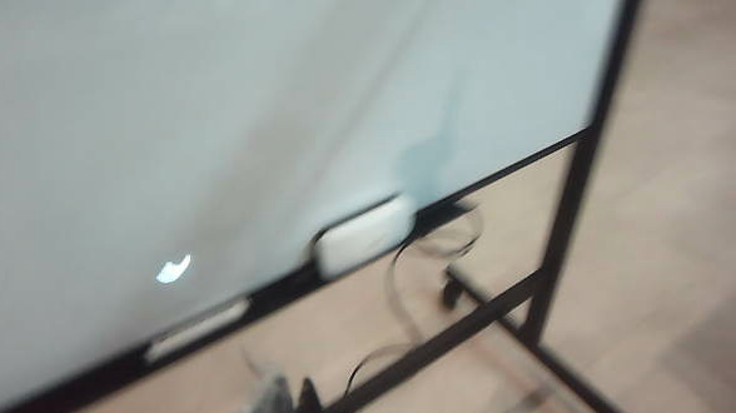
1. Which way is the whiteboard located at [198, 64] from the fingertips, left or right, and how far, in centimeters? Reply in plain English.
Roughly 11.4 centimetres to the left for the whiteboard.
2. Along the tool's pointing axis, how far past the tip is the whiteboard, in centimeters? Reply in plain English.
Something like 37.7 centimetres.
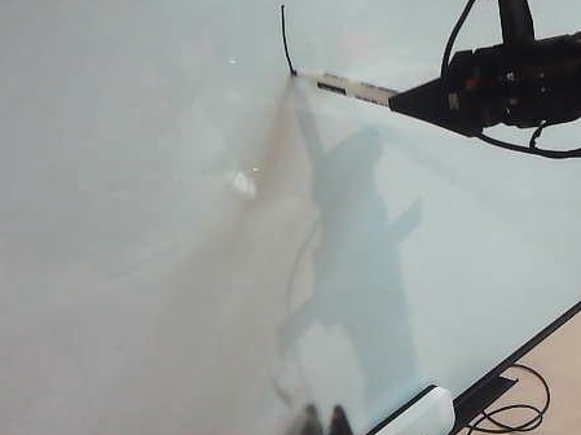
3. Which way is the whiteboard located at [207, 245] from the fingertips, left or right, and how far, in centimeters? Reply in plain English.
Roughly 14.2 centimetres to the left for the whiteboard.
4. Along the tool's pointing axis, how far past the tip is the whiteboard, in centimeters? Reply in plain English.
Something like 35.6 centimetres.
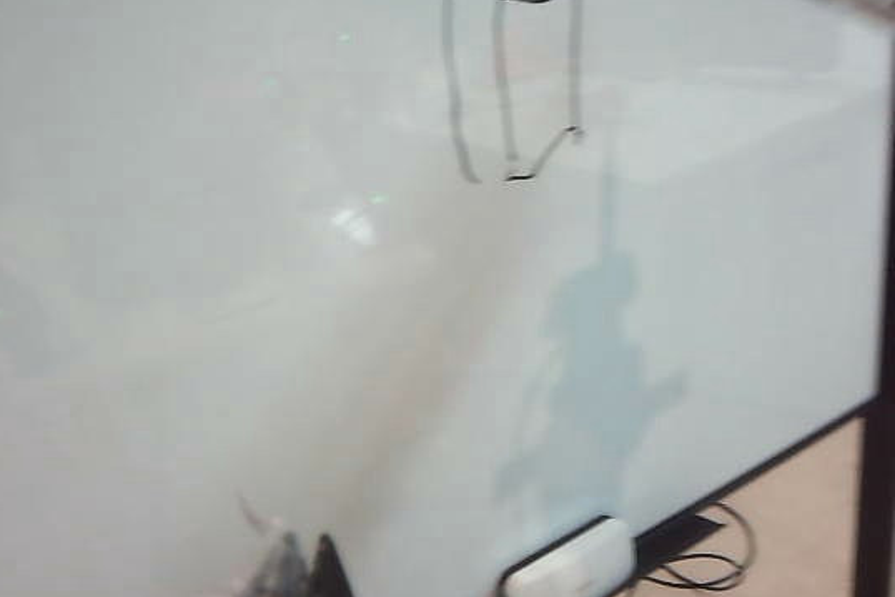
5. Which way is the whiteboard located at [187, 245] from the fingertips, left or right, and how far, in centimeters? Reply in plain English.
Roughly 10.9 centimetres to the left for the whiteboard.
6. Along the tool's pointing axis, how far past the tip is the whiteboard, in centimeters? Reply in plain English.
Something like 33.9 centimetres.
